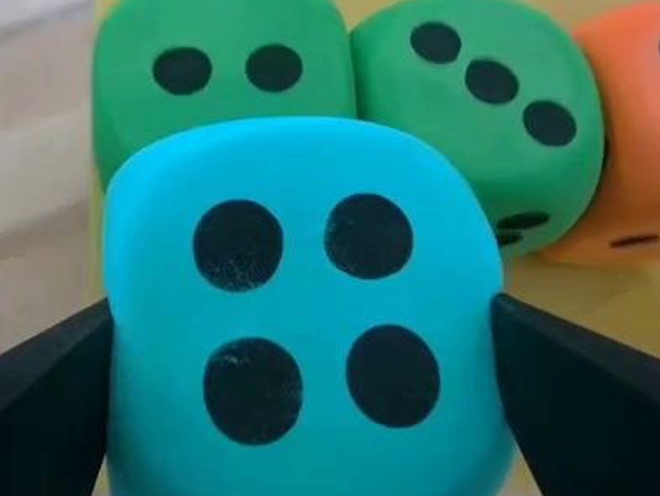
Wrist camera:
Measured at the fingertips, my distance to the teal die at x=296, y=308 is 17 mm.
